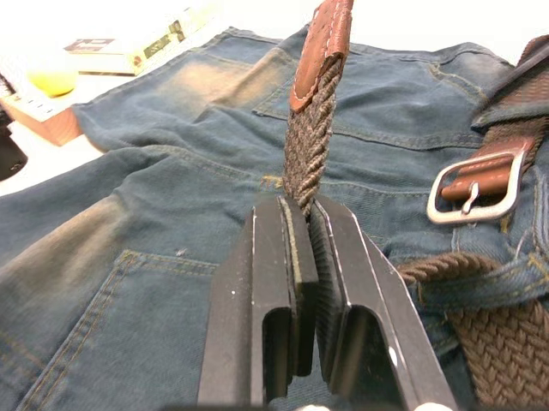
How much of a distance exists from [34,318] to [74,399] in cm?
6.0

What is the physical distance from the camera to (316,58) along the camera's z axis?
93mm

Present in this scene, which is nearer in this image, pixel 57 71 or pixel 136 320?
pixel 136 320

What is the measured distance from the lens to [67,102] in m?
0.467

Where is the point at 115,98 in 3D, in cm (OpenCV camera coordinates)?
(-19.8, -13.3, 42.5)

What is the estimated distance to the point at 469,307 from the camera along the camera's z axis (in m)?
0.150

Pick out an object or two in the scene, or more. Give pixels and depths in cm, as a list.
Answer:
- buckle [473, 183]: 18.9 cm

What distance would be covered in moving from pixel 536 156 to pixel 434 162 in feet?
0.208

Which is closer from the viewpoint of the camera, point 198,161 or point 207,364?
point 207,364

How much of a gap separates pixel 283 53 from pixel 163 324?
0.354 meters

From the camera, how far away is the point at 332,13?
0.093 metres

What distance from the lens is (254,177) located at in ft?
0.863

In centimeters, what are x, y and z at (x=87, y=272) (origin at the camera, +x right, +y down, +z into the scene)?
(-12.3, 4.6, 22.2)

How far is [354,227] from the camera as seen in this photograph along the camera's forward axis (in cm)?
7.4

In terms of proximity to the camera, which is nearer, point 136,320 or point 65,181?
point 136,320

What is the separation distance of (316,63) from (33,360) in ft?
0.699

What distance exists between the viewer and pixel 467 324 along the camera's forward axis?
15.1 centimetres

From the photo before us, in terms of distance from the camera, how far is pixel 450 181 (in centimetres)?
20.9
